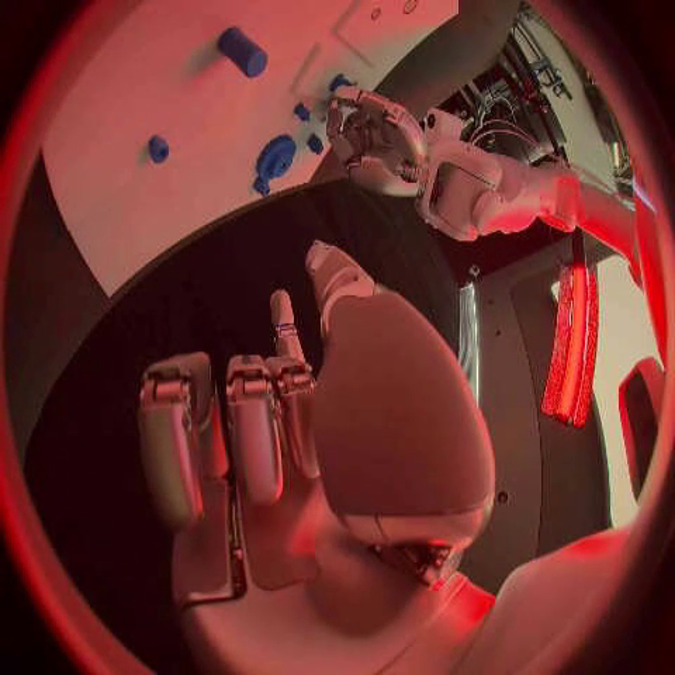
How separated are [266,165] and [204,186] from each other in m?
0.085

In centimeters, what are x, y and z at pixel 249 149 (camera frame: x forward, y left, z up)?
(17.1, 9.9, 17.9)

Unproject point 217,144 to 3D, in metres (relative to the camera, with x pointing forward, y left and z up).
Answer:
(0.129, 0.114, 0.152)

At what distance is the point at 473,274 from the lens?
6.917 ft

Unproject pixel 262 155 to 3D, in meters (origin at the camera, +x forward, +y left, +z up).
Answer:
(0.193, 0.091, 0.189)

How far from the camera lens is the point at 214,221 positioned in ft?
0.748

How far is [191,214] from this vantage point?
0.178 m

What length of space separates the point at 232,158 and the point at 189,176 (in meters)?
0.055

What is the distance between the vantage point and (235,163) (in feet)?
0.568

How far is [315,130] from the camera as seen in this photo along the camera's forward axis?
8.85 inches

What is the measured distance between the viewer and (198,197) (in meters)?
0.167

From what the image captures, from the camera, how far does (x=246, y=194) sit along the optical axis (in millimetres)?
243

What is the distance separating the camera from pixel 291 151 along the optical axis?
8.31 inches

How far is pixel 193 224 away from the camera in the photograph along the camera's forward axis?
0.193 metres
